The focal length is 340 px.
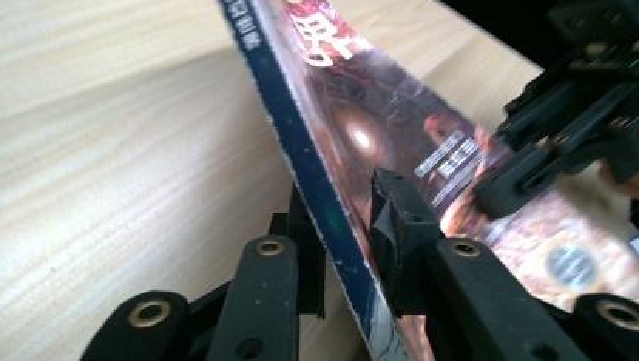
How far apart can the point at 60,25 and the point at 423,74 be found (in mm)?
253

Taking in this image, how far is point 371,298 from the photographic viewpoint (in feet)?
0.24

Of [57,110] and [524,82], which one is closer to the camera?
[57,110]

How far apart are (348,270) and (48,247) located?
120mm

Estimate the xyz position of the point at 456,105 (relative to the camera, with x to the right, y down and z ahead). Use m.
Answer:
(0.110, -0.060, 0.269)

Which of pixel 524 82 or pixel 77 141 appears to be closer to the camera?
pixel 77 141

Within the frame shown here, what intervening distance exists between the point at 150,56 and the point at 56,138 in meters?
0.08

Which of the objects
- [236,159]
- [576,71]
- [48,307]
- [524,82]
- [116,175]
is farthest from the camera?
[524,82]

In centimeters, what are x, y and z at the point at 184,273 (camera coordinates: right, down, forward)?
(-5.4, 3.8, 13.5)

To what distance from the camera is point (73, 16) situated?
0.20 metres

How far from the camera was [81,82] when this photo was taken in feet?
0.57

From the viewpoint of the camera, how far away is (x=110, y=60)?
0.19 meters

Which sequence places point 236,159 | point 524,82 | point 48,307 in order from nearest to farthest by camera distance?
point 48,307 < point 236,159 < point 524,82

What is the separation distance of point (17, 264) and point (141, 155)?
0.206 ft

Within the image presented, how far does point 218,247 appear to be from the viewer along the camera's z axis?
5.70 inches

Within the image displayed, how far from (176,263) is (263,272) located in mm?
87

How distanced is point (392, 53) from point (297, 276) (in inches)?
10.40

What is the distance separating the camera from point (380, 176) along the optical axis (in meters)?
0.11

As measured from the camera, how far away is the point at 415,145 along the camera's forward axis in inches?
7.36

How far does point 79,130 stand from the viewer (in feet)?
0.52

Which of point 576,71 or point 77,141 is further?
point 576,71

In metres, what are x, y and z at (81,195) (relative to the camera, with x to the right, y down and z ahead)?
(-0.100, 0.006, 0.140)

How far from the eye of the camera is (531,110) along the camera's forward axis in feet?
0.66
